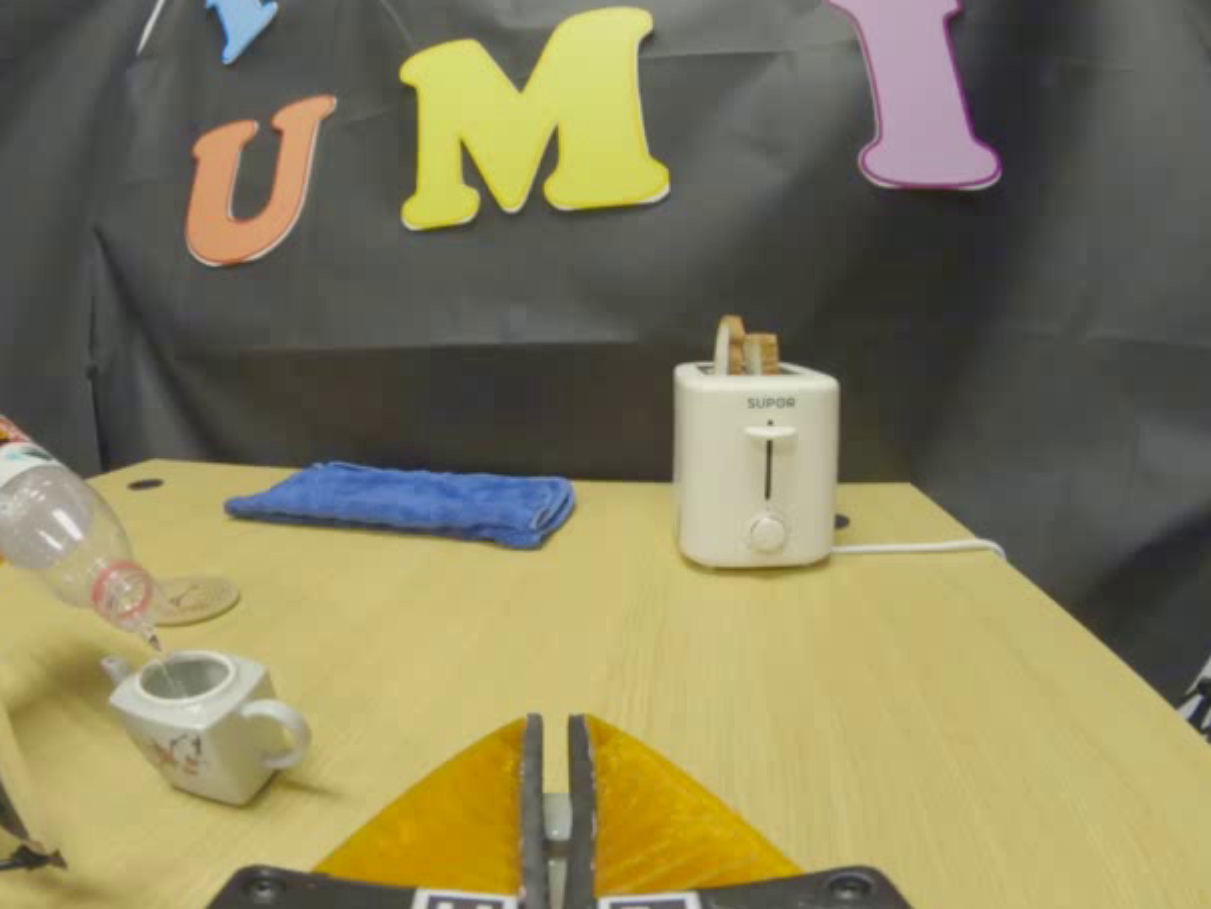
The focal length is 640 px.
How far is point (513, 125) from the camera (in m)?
0.71
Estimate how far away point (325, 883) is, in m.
0.06
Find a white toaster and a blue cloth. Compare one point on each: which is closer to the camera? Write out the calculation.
White toaster: pixel (759, 421), depth ≈ 44.7 cm
Blue cloth: pixel (473, 507), depth ≈ 59.5 cm
Depths: 44.7 < 59.5
Closer to the camera: white toaster
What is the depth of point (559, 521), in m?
0.61
